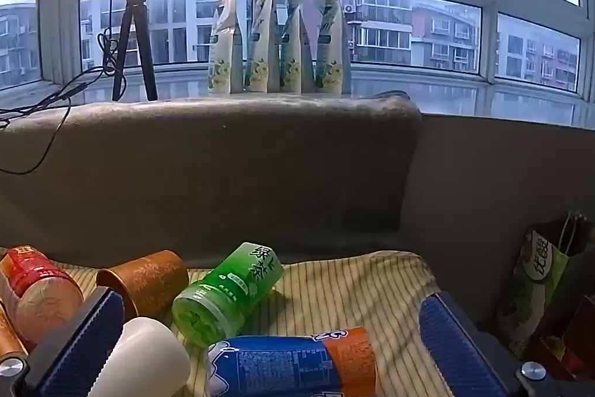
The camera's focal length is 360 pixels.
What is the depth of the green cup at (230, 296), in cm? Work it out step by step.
Physical size ≈ 5.6 cm
Endpoints: (210, 270), (248, 319)
Size in pixels = √((248 − 210)² + (319 − 270)²) = 62 px
Distance = focal length × physical size / size in pixels = 360 × 5.6 / 62 = 32.5 cm
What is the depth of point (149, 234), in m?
0.458
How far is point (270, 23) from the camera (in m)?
0.526
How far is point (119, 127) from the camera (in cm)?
41.2
